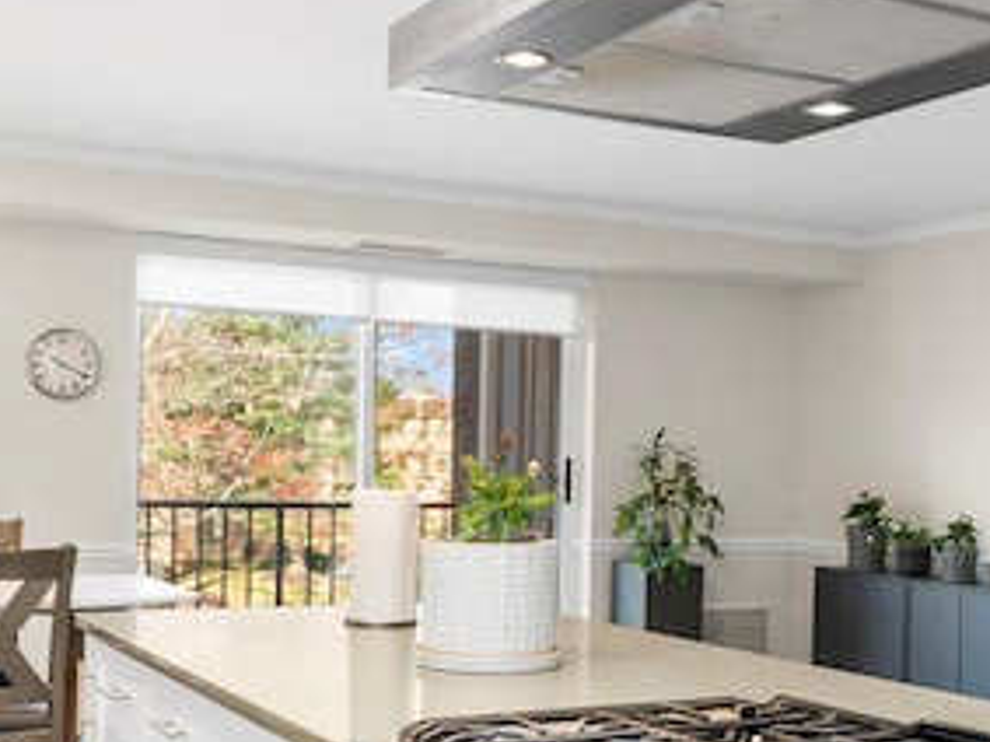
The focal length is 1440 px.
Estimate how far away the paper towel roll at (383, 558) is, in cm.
274.6
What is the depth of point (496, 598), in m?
2.25
